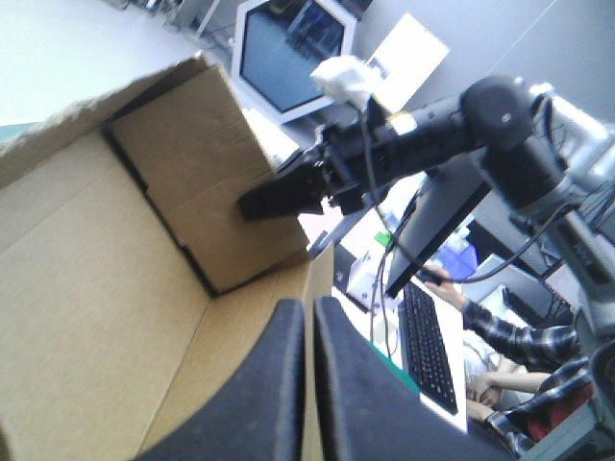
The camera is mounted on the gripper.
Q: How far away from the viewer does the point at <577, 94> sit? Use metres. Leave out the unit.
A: 2.35
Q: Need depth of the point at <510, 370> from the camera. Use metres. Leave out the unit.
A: 1.54
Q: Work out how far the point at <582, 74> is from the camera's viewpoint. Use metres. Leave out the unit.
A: 2.31
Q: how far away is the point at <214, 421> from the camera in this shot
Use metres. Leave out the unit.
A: 0.07
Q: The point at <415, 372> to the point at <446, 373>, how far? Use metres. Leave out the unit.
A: 0.11
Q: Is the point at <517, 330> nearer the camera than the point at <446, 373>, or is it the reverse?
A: point at <446, 373>
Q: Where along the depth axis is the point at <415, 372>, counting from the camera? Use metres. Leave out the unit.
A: 0.94
